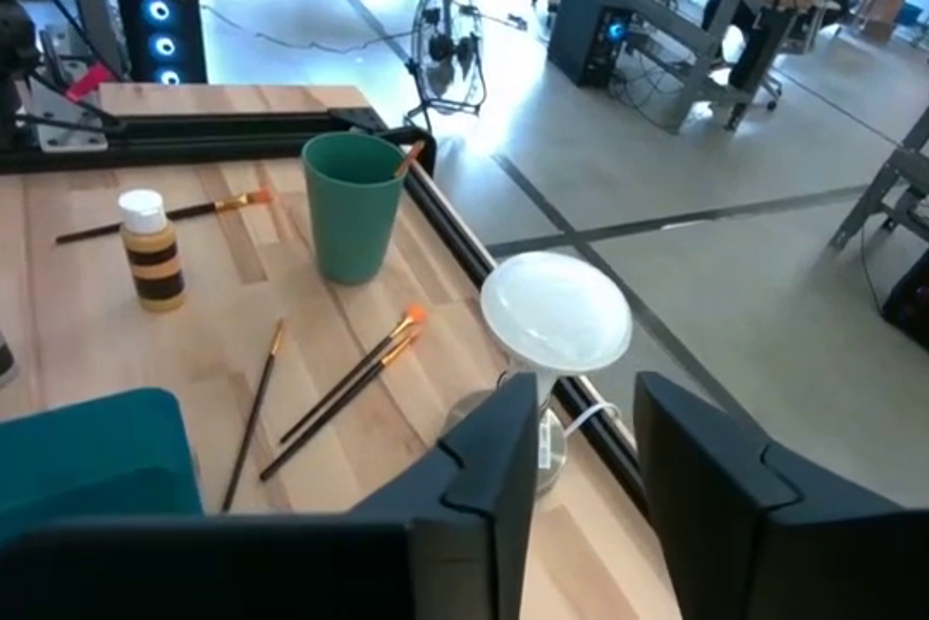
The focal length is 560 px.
Prompt: Tell me how much farther the gripper must advance to line up with the brushes at pixel column 350, row 388. Measure in mm. Just the number.
Response: 301

Prompt: lateral offset of the brushes at pixel column 350, row 388 from the gripper fingers (mm)?
Response: 167 left

